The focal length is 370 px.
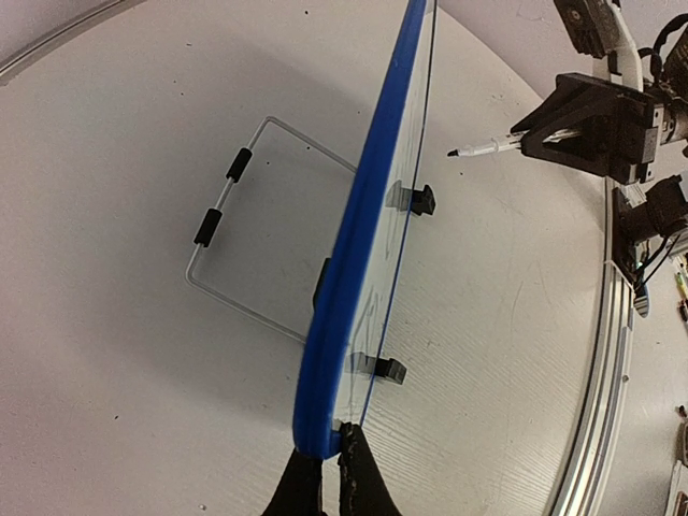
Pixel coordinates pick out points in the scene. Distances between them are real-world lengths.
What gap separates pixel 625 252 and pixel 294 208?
552mm

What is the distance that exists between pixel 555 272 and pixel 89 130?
0.520 meters

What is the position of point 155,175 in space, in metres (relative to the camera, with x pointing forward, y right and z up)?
(0.256, -0.139, 0.058)

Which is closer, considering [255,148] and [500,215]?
[255,148]

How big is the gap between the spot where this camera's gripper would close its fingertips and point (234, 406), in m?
0.155

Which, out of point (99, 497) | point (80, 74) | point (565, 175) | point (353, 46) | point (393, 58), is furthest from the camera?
point (565, 175)

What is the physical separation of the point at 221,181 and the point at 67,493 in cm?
25.9

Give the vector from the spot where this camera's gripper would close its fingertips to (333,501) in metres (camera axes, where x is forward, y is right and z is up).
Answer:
(0.124, -0.001, -0.125)

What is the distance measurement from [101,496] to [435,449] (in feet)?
0.830

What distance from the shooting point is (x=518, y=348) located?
334mm

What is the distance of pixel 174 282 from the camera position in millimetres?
237

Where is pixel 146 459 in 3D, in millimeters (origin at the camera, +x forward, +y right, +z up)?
(188, -121, -134)

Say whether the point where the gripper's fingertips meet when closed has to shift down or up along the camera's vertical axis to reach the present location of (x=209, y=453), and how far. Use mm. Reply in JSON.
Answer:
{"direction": "down", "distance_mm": 80}

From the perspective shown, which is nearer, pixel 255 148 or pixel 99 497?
pixel 99 497

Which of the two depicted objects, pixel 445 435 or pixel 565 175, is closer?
pixel 445 435

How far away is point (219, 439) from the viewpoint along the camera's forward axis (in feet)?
0.693

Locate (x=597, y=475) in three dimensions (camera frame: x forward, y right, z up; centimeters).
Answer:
(30.7, 32.0, -27.3)

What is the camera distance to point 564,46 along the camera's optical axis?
50.3 cm

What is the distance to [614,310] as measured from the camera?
0.425m

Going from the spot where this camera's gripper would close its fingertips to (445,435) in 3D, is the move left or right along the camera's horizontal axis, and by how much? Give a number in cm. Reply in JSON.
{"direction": "right", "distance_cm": 9.2}

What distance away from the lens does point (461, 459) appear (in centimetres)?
26.8

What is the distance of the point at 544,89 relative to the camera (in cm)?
58.5

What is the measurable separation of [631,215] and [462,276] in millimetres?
427

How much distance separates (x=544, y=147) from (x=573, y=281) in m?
0.286

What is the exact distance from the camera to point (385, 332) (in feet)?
0.930

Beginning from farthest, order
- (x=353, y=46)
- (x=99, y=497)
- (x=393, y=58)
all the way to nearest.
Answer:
1. (x=353, y=46)
2. (x=99, y=497)
3. (x=393, y=58)

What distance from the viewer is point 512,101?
514 mm
